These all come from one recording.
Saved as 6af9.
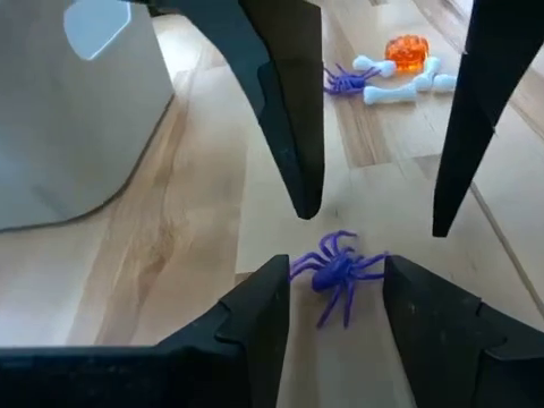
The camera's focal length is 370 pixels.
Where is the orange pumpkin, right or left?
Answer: right
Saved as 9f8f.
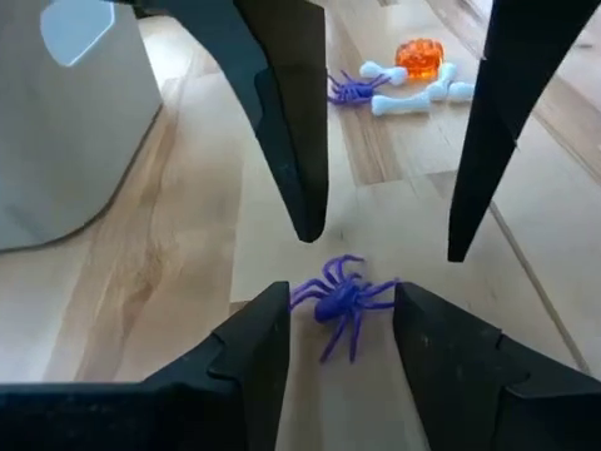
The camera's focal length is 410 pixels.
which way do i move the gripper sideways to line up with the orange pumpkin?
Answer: right
